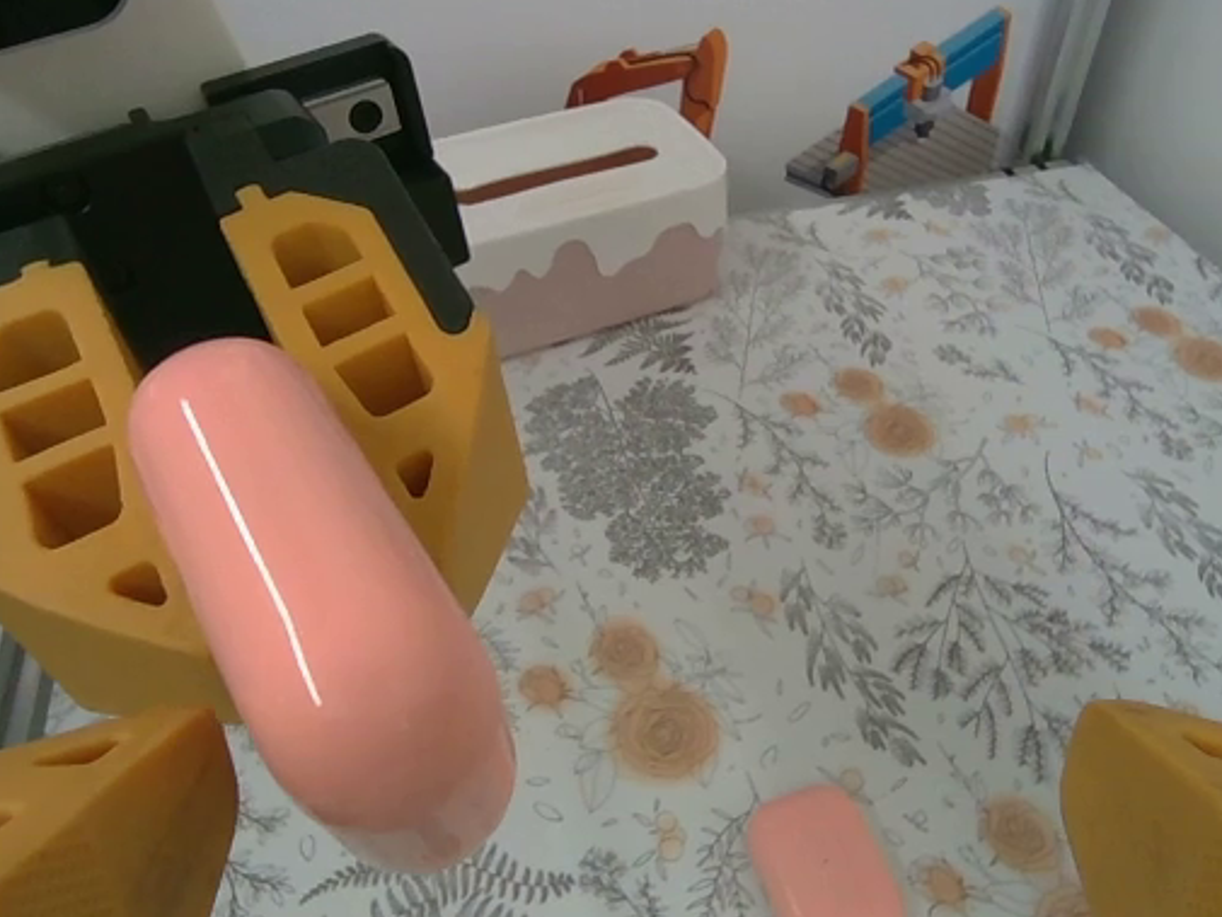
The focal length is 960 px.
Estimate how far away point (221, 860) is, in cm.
9.3
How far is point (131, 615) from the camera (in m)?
0.10
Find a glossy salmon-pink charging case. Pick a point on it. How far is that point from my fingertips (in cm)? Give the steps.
Where the fingertips would meet: at (649, 754), depth ≈ 9.4 cm
Glossy salmon-pink charging case: at (315, 603), depth ≈ 8.4 cm
Forward = object depth - fingertip depth = 8.4 - 9.4 = -1.0 cm
Right of the fingertips ≈ -3.0 cm
Down from the fingertips ≈ -1.7 cm
Total distance = sqrt(forward^2 + right^2 + down^2) = sqrt((-1.0)^2 + (-3.0)^2 + (-1.7)^2) = 3.6 cm
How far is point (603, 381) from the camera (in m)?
0.56
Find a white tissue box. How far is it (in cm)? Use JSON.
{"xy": [594, 216], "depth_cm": 53.3}
